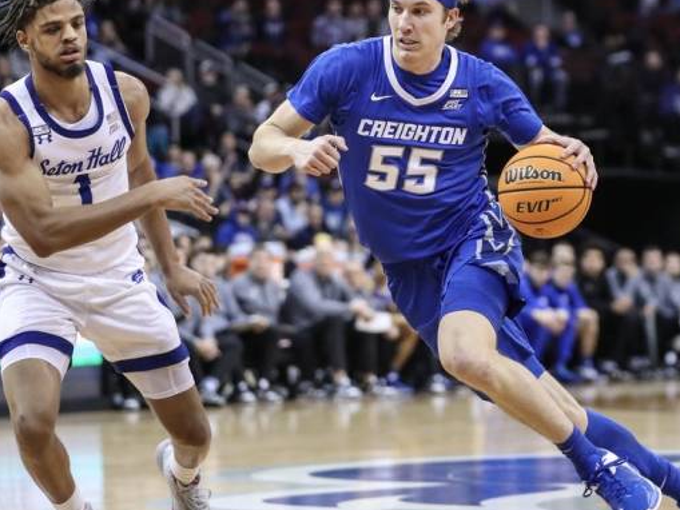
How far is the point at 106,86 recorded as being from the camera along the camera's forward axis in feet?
20.5

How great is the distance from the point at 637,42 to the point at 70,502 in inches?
731

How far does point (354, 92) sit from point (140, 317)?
3.82 feet

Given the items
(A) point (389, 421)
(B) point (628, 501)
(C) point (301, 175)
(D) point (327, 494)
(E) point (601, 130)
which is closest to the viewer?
(B) point (628, 501)

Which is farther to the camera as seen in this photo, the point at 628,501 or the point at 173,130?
the point at 173,130

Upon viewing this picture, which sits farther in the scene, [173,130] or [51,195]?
[173,130]

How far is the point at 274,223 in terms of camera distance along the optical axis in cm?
1745

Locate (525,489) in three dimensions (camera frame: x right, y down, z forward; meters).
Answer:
(0.92, 1.16, 8.28)

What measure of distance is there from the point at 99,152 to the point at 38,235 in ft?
1.56

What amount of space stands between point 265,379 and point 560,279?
3.60 meters

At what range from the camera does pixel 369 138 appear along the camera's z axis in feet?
20.6

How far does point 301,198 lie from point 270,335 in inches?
114

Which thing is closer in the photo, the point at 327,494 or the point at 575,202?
the point at 575,202

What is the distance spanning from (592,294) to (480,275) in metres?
12.3

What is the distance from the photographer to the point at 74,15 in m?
6.00

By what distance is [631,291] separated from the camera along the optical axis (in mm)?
18431

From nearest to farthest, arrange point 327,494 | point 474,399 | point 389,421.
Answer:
1. point 327,494
2. point 389,421
3. point 474,399

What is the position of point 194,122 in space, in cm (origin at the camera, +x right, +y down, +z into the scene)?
(-169, -155, 1938)

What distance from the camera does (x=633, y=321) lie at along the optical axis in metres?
18.2

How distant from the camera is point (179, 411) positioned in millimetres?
6385

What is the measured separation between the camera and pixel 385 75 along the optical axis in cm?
632

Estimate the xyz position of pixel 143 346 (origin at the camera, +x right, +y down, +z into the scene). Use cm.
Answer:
(-74, 34, 629)

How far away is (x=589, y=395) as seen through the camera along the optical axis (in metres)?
15.4
